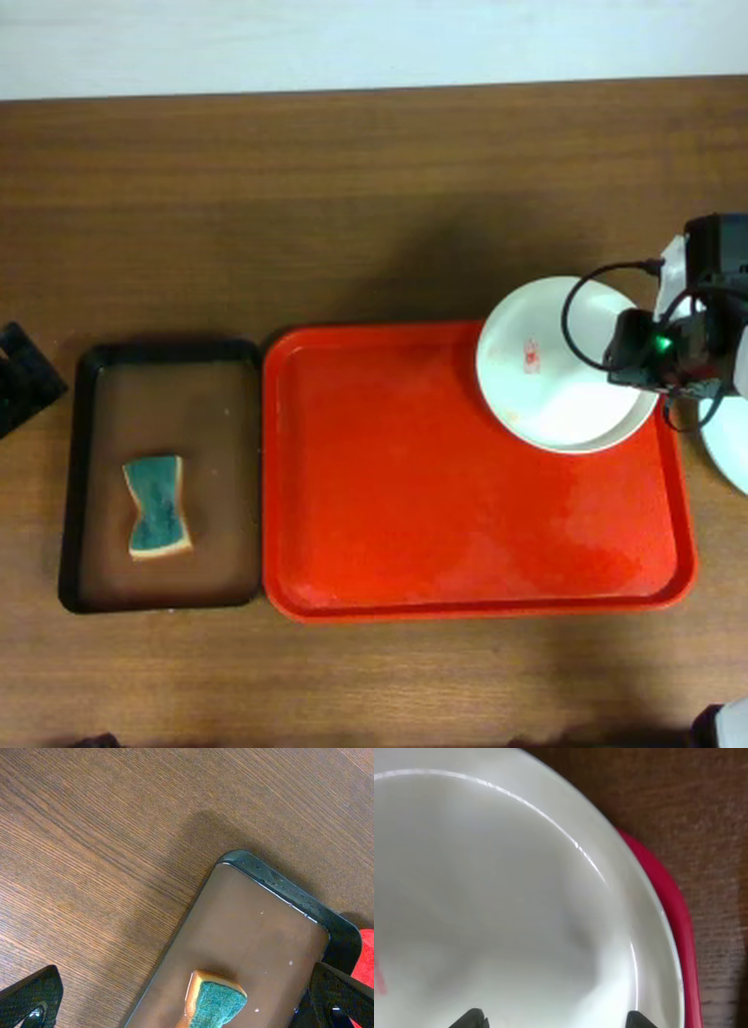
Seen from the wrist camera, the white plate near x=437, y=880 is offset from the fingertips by 45 millimeters to the left.
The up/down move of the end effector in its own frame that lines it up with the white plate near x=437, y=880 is 30 millimeters up.
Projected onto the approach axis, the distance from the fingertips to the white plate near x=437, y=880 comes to 45 millimeters.
